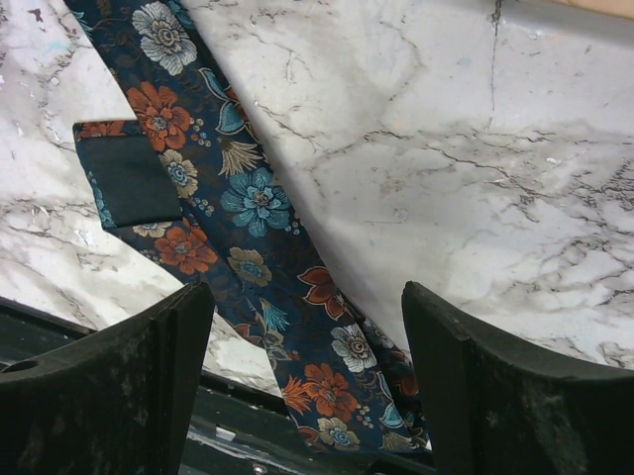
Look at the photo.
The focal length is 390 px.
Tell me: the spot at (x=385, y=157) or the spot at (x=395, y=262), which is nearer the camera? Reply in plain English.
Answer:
the spot at (x=385, y=157)
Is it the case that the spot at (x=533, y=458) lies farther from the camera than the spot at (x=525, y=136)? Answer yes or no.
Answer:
no
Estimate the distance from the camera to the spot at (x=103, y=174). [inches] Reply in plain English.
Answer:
The spot at (x=103, y=174) sits about 7.9 inches away.
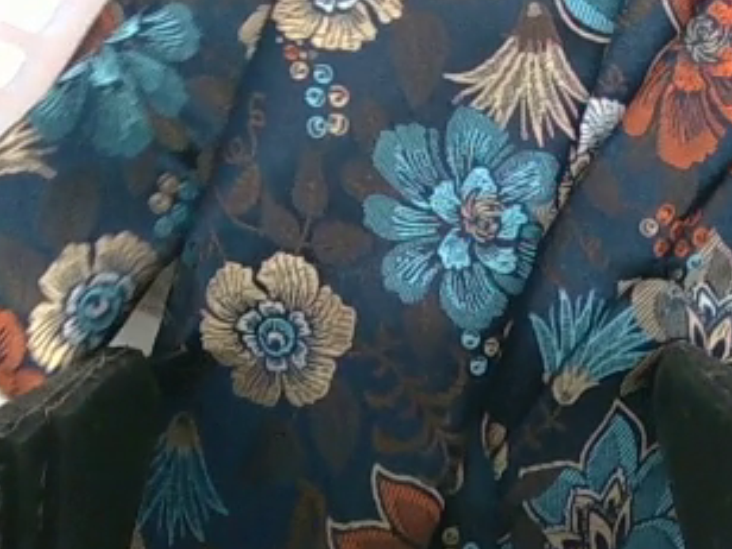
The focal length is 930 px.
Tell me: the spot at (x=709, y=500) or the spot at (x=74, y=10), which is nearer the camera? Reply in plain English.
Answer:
the spot at (x=709, y=500)
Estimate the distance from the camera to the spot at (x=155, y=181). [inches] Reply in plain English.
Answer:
The spot at (x=155, y=181) sits about 5.8 inches away.
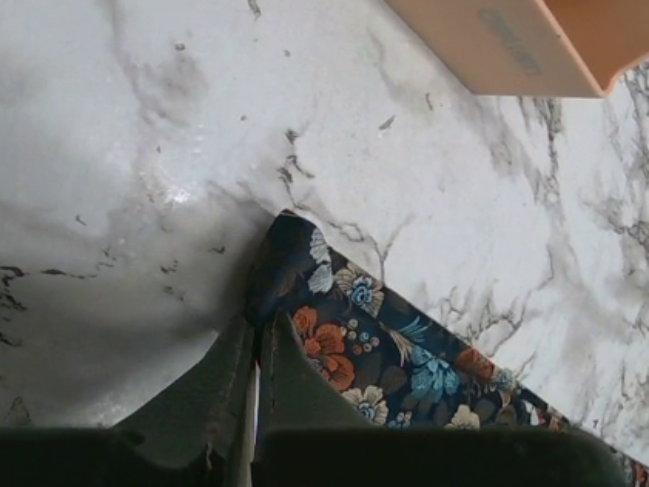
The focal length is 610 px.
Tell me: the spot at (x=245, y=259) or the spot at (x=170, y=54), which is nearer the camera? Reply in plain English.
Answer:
the spot at (x=170, y=54)
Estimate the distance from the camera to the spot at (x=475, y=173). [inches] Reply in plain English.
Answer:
The spot at (x=475, y=173) sits about 8.4 inches away.
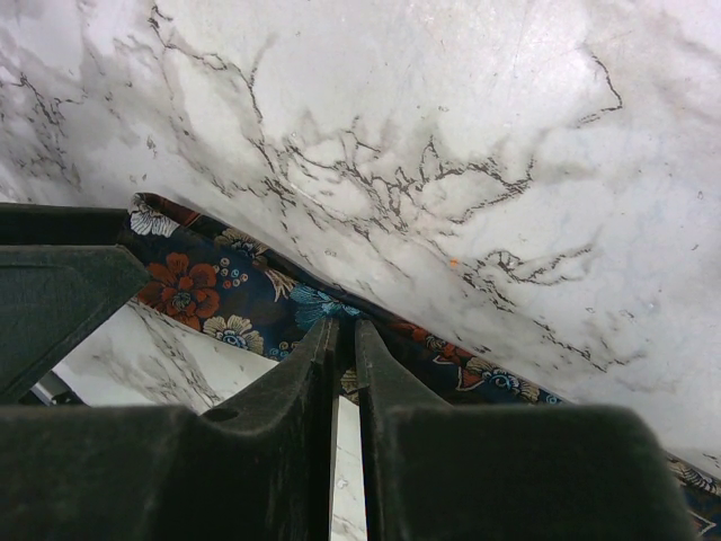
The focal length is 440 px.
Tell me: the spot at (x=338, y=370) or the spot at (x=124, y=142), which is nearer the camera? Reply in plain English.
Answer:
the spot at (x=338, y=370)
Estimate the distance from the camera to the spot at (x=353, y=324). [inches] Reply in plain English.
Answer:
The spot at (x=353, y=324) sits about 5.7 inches away.
